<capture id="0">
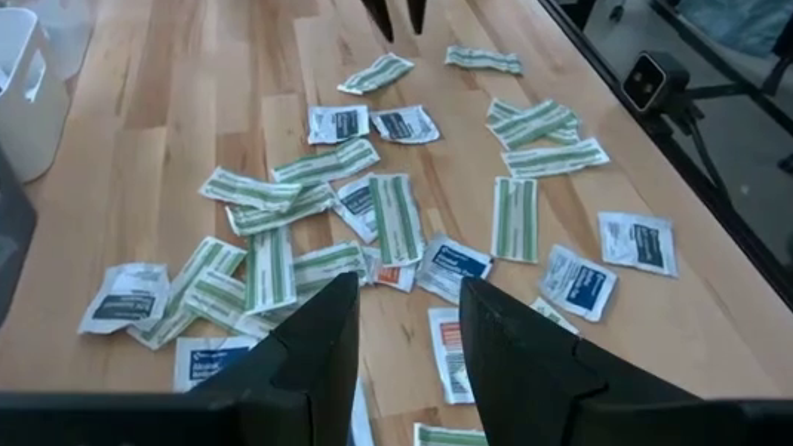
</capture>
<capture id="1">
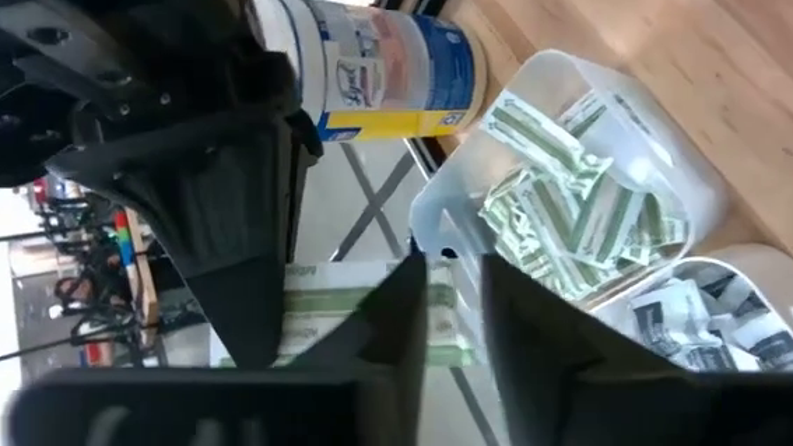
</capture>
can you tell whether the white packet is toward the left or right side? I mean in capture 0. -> right
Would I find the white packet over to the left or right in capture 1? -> right
